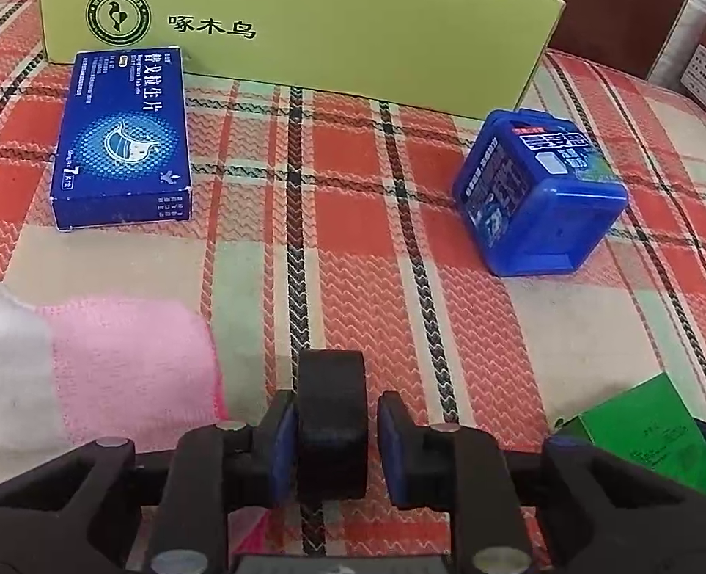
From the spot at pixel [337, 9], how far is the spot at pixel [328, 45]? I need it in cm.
2.2 centimetres.
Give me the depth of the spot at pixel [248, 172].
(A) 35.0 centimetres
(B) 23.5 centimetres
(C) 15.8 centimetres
(B) 23.5 centimetres
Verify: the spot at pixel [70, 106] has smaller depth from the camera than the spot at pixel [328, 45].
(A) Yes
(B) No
(A) Yes
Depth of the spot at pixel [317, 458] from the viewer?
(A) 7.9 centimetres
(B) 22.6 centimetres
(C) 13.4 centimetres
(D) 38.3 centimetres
(C) 13.4 centimetres
